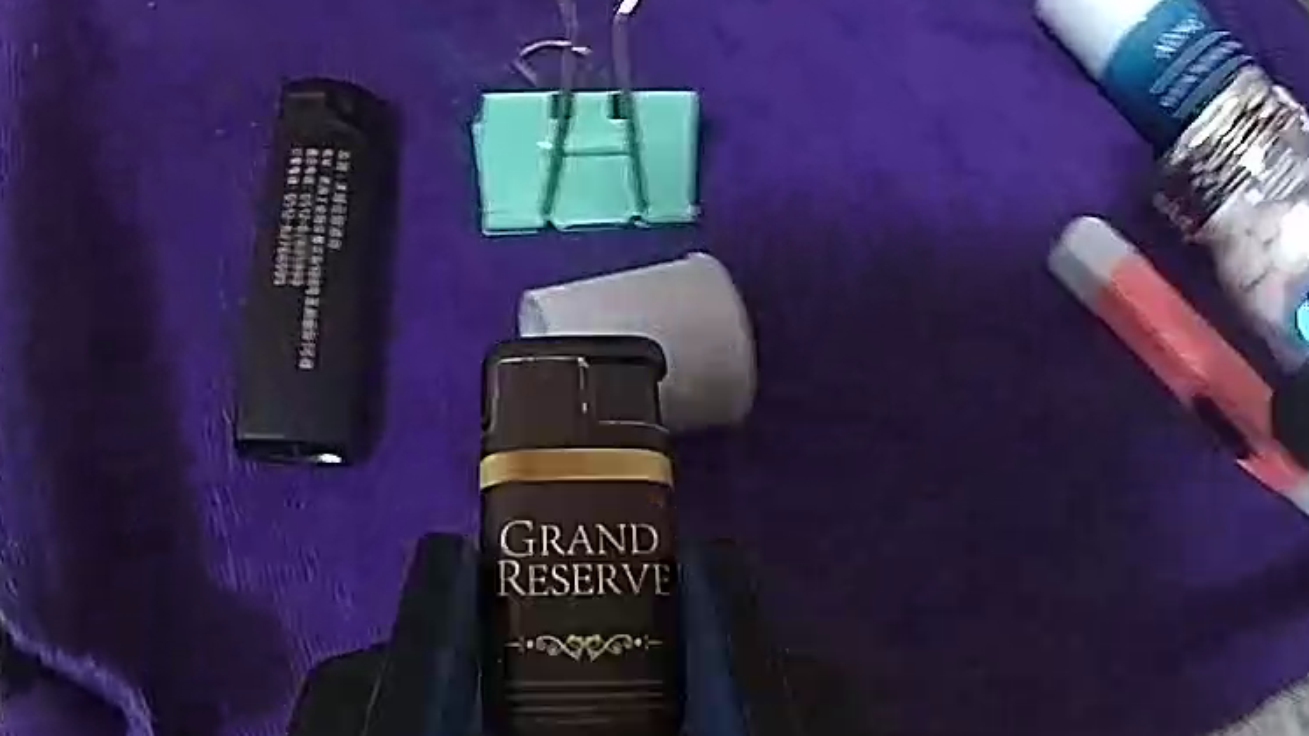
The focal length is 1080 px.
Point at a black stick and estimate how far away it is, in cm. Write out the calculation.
Position in the image: (318, 298)
Opposite edges: (253, 266), (389, 277)
Size in pixels = √((389 − 253)² + (277 − 266)²) = 136 px
True size ≈ 2.5 cm
Depth = focal length × true size ÷ size in pixels = 1080 × 2.5 ÷ 136 = 19.9 cm
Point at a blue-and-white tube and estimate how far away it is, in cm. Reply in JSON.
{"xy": [1146, 44], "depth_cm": 23.5}
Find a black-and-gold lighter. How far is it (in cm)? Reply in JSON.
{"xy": [586, 658], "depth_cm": 11.1}
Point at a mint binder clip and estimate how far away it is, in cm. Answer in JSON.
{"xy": [589, 158], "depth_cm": 20.5}
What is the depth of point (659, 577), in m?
0.117
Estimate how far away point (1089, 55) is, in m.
0.251
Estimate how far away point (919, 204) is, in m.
0.227
